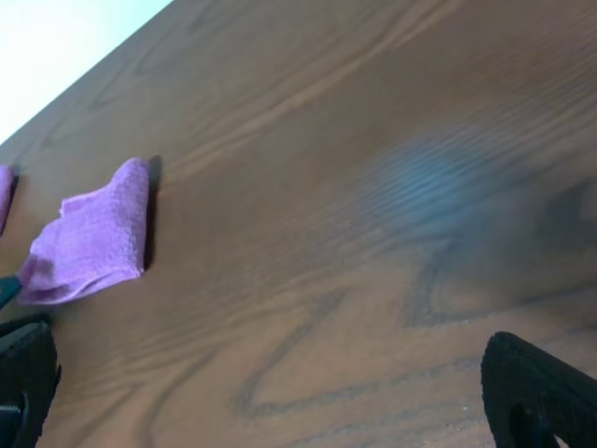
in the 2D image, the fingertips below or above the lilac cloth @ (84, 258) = below
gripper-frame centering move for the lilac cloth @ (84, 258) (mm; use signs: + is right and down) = (-178, 156)
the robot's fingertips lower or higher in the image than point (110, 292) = lower
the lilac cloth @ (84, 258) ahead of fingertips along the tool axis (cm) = 29.2
